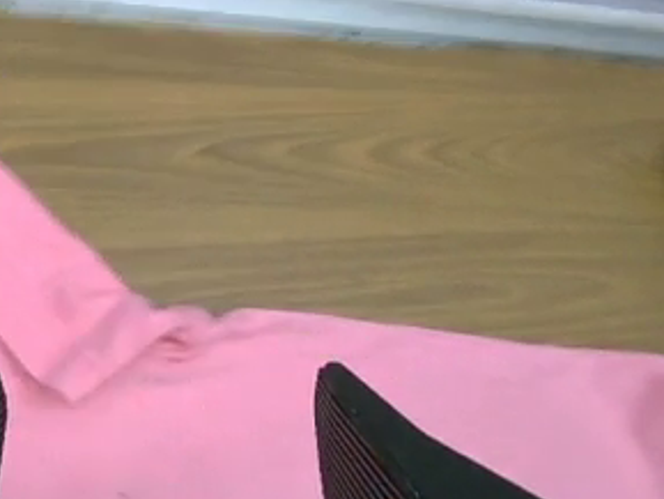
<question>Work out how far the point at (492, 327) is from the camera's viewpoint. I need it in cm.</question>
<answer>about 46.9 cm</answer>
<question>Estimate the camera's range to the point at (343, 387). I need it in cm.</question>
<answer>about 13.2 cm</answer>
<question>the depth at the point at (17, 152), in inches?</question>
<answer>about 14.8 in</answer>
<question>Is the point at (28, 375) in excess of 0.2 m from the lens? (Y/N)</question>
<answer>Y</answer>
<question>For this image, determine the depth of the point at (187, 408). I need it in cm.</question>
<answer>about 37.3 cm</answer>
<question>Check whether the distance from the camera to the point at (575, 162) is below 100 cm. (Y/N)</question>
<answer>Y</answer>
